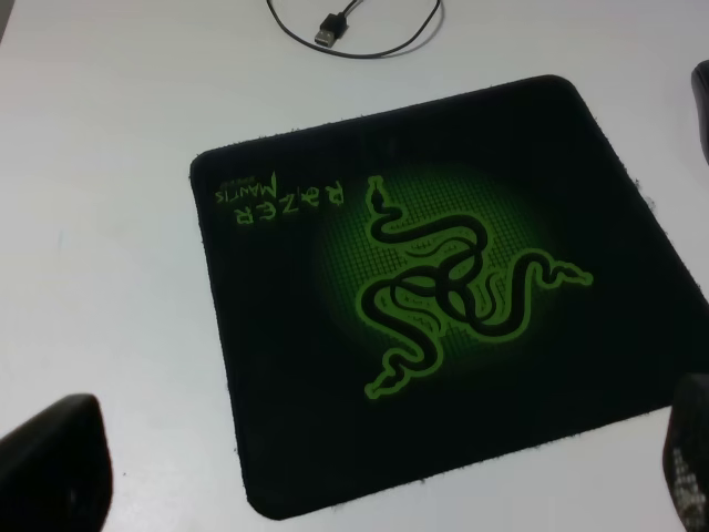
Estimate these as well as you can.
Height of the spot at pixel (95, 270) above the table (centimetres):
0
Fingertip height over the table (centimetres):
23
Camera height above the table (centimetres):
35
